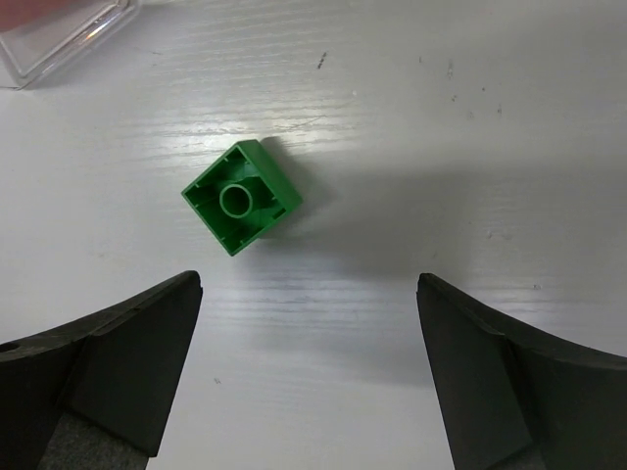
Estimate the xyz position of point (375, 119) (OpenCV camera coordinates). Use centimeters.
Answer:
(2.0, -4.3, 14.6)

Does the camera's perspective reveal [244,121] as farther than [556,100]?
Yes

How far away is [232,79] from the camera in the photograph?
6.01 inches

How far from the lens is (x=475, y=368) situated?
9.2 cm

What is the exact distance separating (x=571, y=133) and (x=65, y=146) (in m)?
0.21

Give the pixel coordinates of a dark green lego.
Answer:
[242,197]

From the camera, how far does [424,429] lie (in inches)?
7.11

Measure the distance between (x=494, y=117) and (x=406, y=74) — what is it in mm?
35

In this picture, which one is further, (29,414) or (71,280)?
(71,280)

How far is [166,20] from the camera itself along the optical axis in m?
0.15

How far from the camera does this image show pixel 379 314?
0.17 meters

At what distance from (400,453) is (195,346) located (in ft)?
0.38

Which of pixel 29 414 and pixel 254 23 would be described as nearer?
pixel 29 414

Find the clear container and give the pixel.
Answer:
[59,45]

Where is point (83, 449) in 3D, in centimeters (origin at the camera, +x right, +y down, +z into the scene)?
(-5.0, 4.6, 8.0)

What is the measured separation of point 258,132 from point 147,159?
0.05 meters

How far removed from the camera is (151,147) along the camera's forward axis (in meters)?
0.17

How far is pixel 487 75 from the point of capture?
0.439 feet

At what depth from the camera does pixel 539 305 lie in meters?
0.15
